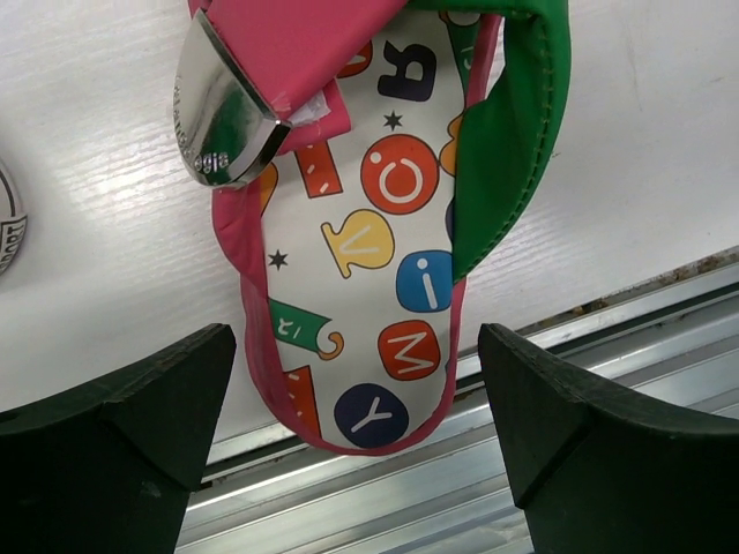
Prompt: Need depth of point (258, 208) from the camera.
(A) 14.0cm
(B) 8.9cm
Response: (A)

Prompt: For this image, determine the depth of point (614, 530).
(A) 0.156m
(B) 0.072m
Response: (B)

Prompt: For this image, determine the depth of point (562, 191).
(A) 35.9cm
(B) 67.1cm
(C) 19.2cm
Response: (C)

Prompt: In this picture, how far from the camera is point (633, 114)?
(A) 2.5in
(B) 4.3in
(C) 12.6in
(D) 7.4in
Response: (D)

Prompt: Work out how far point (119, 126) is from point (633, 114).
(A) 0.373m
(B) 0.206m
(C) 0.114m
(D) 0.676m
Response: (B)

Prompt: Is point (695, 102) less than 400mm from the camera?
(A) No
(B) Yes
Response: (B)

